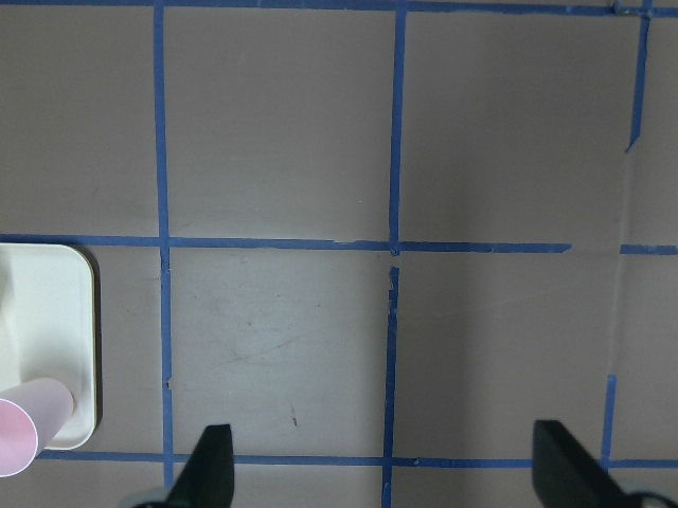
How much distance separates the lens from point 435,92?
499mm

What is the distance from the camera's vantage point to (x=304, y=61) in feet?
1.62

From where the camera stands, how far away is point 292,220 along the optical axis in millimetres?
514

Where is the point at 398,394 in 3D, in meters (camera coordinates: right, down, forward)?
(0.062, 0.151, 0.536)

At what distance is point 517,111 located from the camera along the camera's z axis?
50.1 centimetres

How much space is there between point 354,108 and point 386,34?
7.9 cm

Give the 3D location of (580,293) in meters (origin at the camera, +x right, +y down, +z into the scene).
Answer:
(0.254, 0.040, 0.524)

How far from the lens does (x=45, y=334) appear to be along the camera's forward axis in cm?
52.3

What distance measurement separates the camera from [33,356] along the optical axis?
0.53 meters

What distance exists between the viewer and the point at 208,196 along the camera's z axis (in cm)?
51.0

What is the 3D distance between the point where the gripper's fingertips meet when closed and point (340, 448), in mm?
413

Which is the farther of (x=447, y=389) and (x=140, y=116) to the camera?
(x=447, y=389)

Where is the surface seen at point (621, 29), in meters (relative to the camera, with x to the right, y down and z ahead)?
(0.281, -0.229, 0.492)

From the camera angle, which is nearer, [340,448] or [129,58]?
[129,58]

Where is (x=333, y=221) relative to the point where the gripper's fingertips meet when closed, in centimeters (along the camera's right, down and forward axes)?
(-2.2, -9.3, 35.4)

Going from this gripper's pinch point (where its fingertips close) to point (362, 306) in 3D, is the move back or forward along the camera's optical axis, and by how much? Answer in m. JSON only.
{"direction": "forward", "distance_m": 0.364}

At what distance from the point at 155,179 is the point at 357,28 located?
25.7cm

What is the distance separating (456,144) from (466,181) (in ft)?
0.13

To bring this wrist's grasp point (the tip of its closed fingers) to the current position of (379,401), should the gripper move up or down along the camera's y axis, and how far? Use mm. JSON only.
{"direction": "down", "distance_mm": 102}

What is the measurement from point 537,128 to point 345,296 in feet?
0.86

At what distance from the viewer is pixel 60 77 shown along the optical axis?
49.5 cm

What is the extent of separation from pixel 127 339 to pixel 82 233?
4.78 inches

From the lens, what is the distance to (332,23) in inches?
19.30

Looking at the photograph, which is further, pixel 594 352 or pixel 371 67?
pixel 594 352

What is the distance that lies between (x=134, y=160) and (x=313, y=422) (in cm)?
33.7
